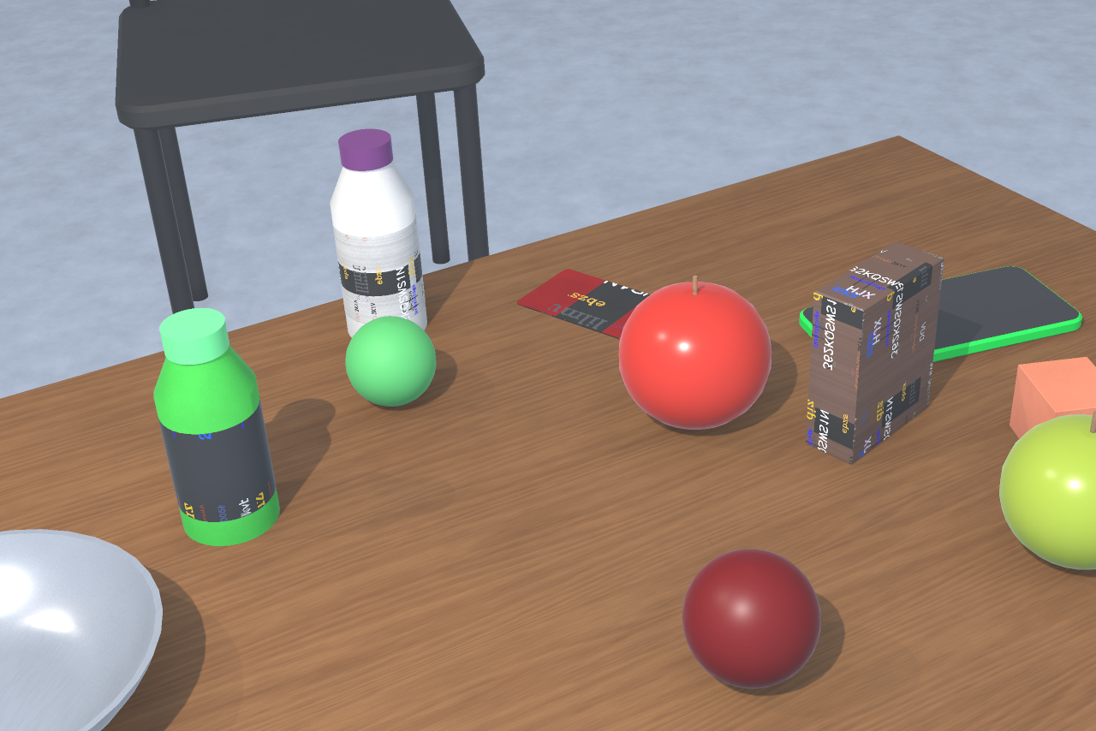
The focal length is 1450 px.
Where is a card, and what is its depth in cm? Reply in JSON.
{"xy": [585, 301], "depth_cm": 90.0}
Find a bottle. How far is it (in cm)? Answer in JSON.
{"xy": [376, 234], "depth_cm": 82.8}
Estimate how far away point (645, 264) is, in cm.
93.9
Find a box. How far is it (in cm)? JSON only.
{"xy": [872, 350], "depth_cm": 71.5}
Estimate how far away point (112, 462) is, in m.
0.777
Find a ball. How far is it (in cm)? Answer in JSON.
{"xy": [751, 618], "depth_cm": 57.9}
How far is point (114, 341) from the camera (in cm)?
212.8
